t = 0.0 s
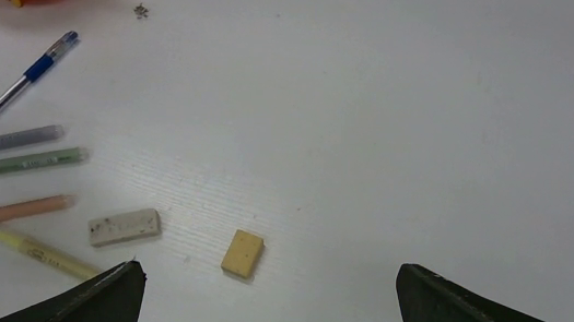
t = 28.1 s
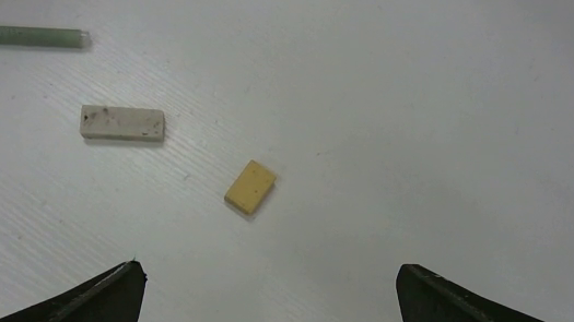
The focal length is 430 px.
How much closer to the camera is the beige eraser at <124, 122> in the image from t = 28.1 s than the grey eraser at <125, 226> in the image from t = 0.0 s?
0.048 m
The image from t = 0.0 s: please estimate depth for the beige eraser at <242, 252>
0.323 m
